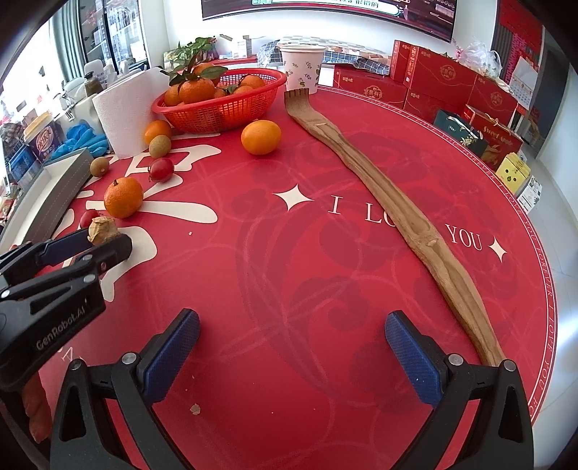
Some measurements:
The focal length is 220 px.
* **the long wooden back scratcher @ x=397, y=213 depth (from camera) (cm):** 14.4
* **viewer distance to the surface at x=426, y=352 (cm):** 6.8
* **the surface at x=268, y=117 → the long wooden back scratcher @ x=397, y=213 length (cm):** 19.7
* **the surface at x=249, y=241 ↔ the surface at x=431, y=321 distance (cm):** 12.5
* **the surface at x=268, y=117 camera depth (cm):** 24.1
